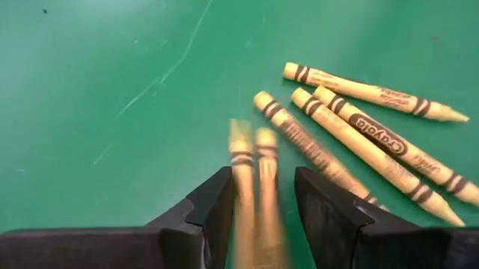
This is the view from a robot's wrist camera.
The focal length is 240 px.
Prompt: How should I move — left/right, up/down — so the gripper aims at the yellow paper-wrapped crayon seen at (461, 187) (centimeters)?
Response: 8.6 to the right and 0.1 down

Prompt: How far back from the lens is the yellow paper-wrapped crayon seen at (461, 187) (centimeters)? Leave out the unit.
Response: 10.5

